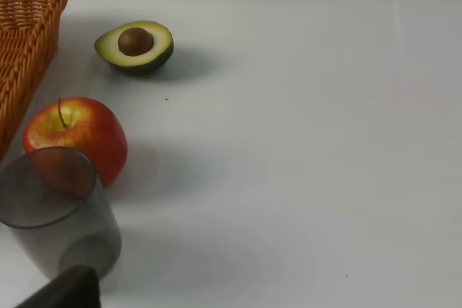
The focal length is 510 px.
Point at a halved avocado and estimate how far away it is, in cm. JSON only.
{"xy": [134, 46], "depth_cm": 54.1}
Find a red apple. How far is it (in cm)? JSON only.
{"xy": [77, 134], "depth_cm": 41.4}
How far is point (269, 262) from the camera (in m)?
0.411
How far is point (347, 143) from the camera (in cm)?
49.3
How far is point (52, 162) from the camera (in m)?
0.373
